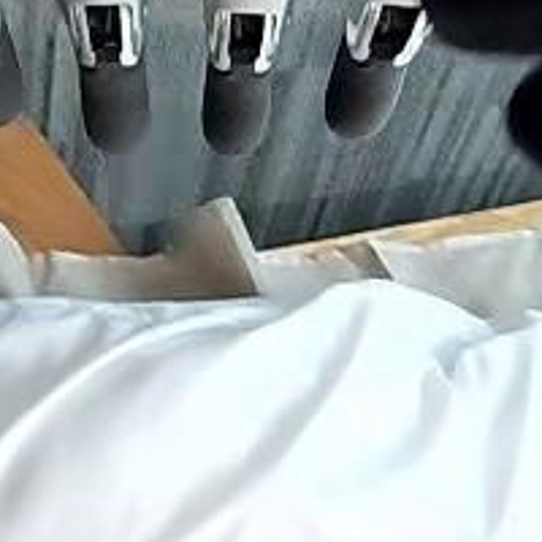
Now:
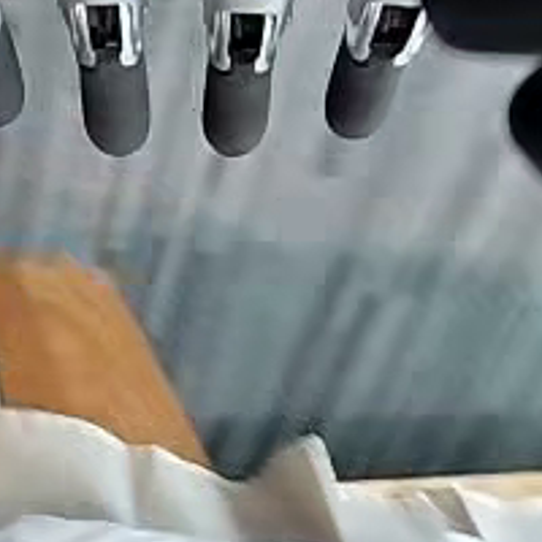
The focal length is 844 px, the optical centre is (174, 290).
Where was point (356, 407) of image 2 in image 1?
[279, 193]
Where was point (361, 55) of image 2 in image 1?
on the gripper
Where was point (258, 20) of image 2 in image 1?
on the gripper
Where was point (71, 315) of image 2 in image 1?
out of view
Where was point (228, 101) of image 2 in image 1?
on the gripper
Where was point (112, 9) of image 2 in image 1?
on the gripper
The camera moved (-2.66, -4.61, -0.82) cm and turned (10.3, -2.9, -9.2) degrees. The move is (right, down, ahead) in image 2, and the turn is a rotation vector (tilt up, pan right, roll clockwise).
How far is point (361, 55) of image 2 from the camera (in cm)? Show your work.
Same point in image 1: it moves with the camera, so can't triangulate
Depth ≈ 15.0 cm
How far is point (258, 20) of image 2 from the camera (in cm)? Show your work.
Same point in image 1: it moves with the camera, so can't triangulate
Depth ≈ 14.5 cm
